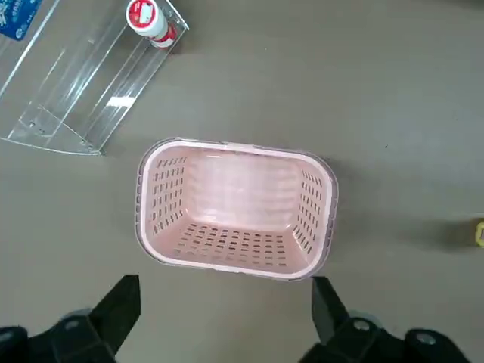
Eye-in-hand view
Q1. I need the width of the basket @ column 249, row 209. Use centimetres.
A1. Approx. 20.1 cm.

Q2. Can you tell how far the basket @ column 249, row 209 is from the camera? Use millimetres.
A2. Approx. 613 mm.

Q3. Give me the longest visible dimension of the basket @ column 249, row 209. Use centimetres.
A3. Approx. 29.6 cm.

